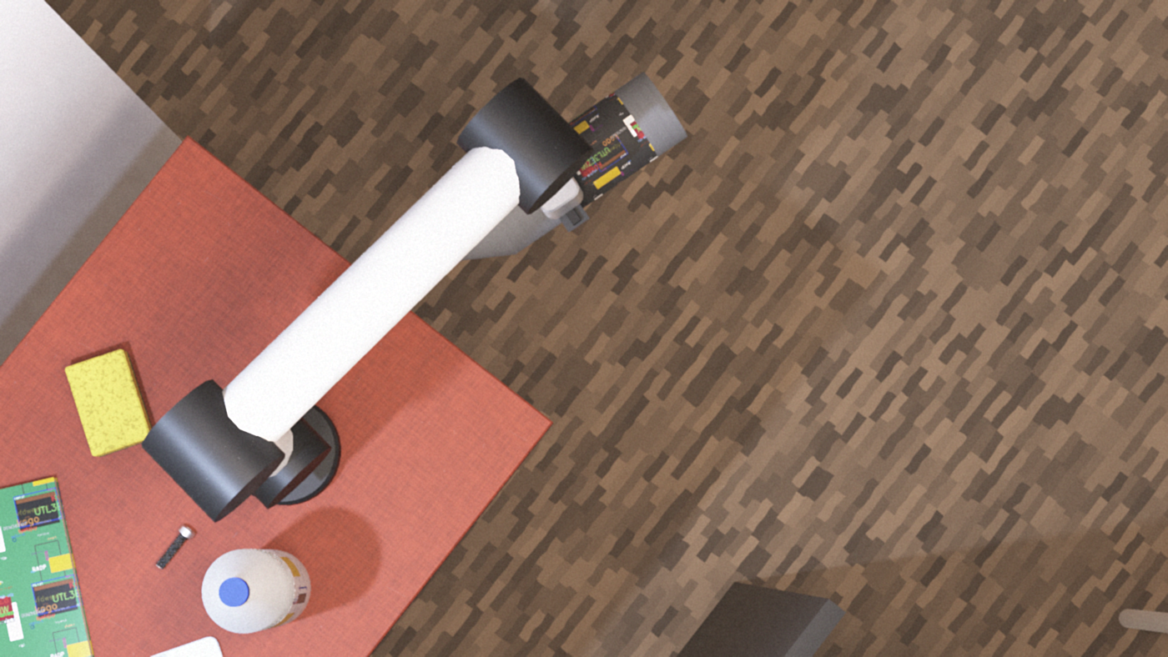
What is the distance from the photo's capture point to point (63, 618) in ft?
9.203

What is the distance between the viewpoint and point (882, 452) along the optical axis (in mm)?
3744

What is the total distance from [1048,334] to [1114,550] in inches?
13.38

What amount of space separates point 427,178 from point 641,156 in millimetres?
1092

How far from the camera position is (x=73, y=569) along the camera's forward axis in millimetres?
2823

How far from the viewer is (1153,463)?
374.2cm

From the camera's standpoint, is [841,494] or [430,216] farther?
[841,494]

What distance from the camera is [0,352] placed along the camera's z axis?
3.472m

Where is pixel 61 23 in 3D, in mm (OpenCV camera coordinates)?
(-580, -339, 2750)

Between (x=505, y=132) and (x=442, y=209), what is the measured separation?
10.1 centimetres

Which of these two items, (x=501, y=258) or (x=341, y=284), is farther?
(x=501, y=258)

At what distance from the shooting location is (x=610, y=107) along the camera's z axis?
273.0 cm

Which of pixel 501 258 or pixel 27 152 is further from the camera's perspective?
pixel 501 258

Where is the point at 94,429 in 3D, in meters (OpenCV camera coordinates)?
(-0.555, 0.115, 2.812)

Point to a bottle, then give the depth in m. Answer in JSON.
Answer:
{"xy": [255, 589], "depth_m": 2.548}

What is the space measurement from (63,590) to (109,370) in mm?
255

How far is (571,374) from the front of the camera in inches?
147.87

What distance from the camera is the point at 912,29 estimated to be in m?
3.803
